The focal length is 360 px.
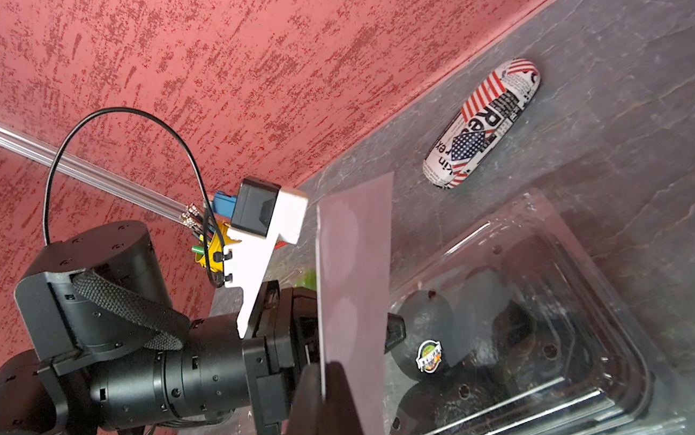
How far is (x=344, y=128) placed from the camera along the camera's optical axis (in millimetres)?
677

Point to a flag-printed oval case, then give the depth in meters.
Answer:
(481, 124), 0.406 meters

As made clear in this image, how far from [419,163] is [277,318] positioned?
34.4cm

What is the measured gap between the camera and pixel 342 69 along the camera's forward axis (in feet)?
1.85

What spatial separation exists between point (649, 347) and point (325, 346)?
27.8cm

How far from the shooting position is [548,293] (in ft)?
0.92

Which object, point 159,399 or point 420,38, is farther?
point 420,38

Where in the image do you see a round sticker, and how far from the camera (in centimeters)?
(428, 355), 29.2 centimeters

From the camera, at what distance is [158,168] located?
0.82 metres

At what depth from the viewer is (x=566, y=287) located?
0.27m

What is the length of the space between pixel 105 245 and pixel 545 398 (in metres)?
0.28

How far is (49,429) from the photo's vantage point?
8.12 inches

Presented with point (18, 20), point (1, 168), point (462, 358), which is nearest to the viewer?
point (462, 358)

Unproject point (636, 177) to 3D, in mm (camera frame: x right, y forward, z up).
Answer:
(232, 313, 32)

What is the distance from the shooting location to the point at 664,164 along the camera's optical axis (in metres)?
0.30

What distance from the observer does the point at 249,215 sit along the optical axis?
0.735 feet

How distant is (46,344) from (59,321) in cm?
1.5

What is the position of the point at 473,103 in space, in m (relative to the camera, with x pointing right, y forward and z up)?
(0.146, 0.428, 0.126)
